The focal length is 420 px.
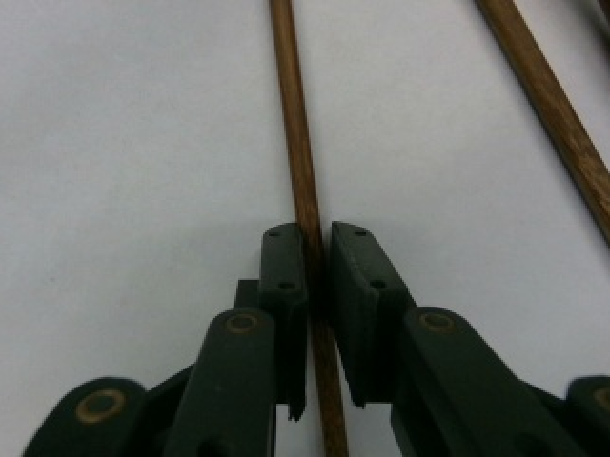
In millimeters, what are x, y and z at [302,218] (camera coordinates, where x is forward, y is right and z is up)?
(108, -1, 3)

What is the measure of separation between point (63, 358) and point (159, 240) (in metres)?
0.042

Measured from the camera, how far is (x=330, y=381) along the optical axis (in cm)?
10.6

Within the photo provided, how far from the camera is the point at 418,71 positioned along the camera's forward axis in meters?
0.108

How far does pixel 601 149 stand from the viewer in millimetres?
115

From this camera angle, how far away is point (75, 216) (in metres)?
0.104

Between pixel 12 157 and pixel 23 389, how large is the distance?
0.063 metres

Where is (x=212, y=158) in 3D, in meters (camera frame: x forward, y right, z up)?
(0.106, -0.024, 0.018)

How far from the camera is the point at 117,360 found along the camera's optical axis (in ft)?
0.357

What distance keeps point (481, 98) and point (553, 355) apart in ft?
0.245

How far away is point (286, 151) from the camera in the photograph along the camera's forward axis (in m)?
0.107

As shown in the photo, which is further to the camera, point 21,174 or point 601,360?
point 601,360

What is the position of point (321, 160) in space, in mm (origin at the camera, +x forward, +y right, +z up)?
(108, 4, 18)

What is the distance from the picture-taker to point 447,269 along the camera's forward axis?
115 mm

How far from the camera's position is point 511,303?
0.118 m

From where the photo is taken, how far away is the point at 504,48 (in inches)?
4.31

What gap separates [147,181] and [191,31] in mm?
40

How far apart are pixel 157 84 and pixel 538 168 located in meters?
0.103

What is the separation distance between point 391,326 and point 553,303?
7.3cm
